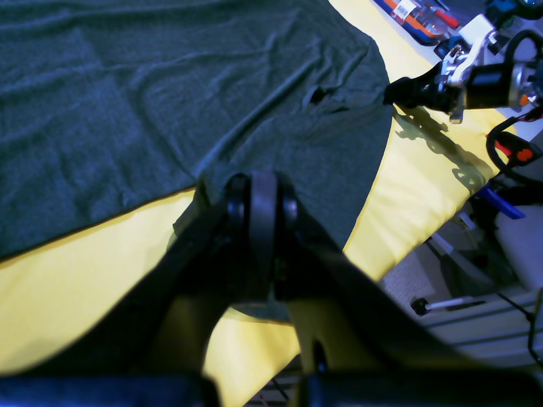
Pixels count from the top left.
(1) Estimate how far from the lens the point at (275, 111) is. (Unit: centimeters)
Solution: Approximately 39.1 cm
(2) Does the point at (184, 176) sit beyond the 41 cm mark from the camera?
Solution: No
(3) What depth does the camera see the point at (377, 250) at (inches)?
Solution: Approximately 13.5 in
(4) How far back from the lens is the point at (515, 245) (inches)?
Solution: Approximately 43.1 in
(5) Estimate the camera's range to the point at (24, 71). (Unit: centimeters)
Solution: Approximately 25.6 cm
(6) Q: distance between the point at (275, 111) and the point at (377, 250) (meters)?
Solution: Approximately 0.207 m
